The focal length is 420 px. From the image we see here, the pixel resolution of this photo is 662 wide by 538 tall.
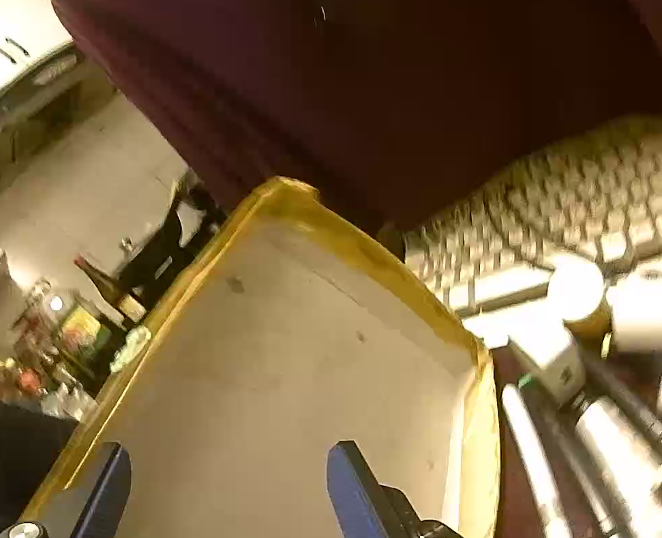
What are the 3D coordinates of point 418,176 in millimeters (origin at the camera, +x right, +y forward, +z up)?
(81, 367, 84)

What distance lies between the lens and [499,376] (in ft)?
0.77

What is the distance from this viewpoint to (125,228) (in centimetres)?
140.7

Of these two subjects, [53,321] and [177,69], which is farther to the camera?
[53,321]

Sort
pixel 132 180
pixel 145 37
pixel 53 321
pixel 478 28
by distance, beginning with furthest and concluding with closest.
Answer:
pixel 132 180 > pixel 53 321 > pixel 145 37 > pixel 478 28

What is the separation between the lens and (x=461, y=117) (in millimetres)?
327

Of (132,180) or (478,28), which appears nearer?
(478,28)

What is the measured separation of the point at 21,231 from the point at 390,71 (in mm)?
1393

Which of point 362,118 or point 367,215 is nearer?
point 362,118

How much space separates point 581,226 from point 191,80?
1.054 ft

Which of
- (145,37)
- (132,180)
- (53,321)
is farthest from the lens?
(132,180)

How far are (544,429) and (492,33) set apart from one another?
0.888 feet

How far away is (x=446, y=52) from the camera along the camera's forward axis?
29.1 centimetres

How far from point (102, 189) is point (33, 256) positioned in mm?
372

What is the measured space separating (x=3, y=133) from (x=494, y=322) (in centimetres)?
151.7

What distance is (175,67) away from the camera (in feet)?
1.07

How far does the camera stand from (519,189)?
30.9 centimetres

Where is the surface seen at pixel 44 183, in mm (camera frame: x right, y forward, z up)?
(-1012, 1261, 362)

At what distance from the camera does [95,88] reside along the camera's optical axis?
1.45 metres

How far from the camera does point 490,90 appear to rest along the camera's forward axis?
0.31 metres

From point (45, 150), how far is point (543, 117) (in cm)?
160.5

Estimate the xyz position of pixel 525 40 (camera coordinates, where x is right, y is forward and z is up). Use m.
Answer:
(0.160, 0.267, 0.179)

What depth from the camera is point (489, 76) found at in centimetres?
29.8
